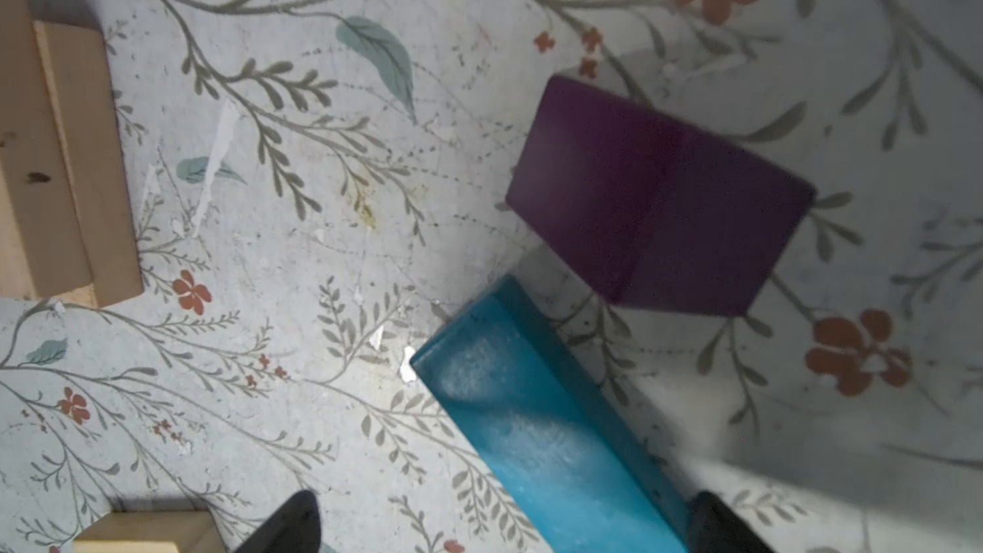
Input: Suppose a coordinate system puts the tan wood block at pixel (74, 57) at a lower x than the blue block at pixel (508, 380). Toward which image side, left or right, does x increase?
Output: Right
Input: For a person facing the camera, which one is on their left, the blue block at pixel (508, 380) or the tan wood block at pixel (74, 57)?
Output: The blue block
